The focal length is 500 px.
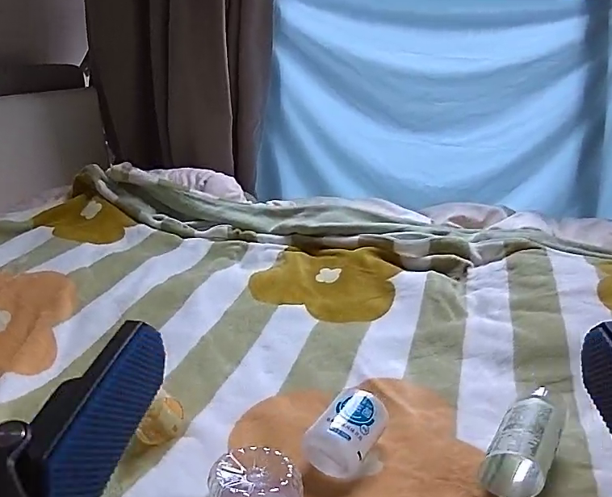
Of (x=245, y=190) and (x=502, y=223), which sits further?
(x=245, y=190)

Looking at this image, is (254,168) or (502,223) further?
(254,168)

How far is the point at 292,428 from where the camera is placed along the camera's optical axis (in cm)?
51.3

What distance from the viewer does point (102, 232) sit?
0.939 meters

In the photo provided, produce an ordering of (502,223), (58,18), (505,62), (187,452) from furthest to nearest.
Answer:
(58,18) → (505,62) → (502,223) → (187,452)

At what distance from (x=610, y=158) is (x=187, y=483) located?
49.66 inches

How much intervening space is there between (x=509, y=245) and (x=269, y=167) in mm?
813

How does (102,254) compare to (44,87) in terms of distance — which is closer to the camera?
(102,254)

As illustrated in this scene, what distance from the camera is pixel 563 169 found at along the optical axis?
119.9 cm

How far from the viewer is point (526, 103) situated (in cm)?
117.4

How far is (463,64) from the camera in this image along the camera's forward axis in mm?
1196

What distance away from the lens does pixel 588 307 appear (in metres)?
0.626

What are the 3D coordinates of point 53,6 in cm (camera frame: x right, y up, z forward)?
(-79.3, 69.1, 123.6)

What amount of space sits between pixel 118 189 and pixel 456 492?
2.986ft

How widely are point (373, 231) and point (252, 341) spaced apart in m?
0.343

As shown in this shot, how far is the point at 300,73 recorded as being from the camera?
4.400 ft

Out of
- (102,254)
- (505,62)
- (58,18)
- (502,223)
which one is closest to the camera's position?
(102,254)

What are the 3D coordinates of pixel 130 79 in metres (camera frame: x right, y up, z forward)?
(-0.519, 0.468, 1.314)

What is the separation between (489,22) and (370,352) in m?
0.963

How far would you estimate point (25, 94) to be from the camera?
3.584 feet

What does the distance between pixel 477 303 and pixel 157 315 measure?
1.577ft

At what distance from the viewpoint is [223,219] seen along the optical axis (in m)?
1.013

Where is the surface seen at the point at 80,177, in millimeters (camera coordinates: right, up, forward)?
(-518, 145, 1044)
